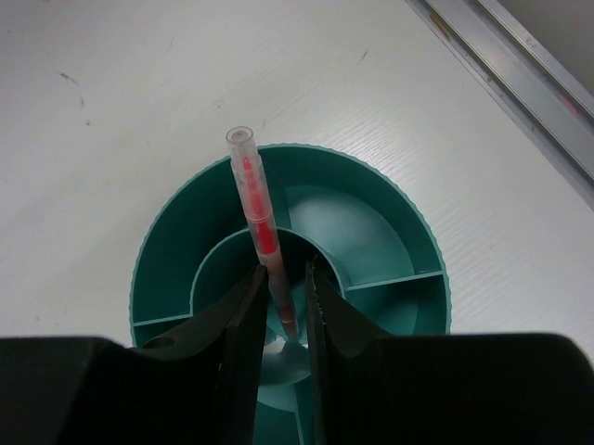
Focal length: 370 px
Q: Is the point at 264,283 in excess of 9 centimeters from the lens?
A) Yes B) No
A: A)
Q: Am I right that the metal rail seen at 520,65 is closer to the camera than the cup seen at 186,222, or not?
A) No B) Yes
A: A)
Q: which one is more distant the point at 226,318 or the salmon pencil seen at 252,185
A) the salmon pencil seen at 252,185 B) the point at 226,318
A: A)
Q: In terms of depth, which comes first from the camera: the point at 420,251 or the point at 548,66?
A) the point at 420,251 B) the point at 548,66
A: A)
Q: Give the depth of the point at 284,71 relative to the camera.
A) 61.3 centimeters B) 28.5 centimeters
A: B)
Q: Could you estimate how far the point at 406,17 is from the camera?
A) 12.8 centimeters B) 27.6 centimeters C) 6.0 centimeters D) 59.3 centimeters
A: B)
